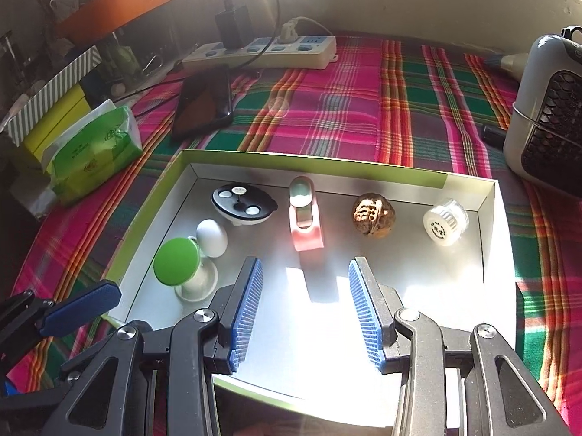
Of the two, the walnut and the plaid cloth, which one is farther back? The plaid cloth
Planning a pinch grasp: is the walnut narrower than the 0.01 m finger gap? (yes/no) No
Give me the direct distance from the walnut @ <373, 214> to the plaid cloth @ <412, 105>. A rough figure will do. 0.17 m
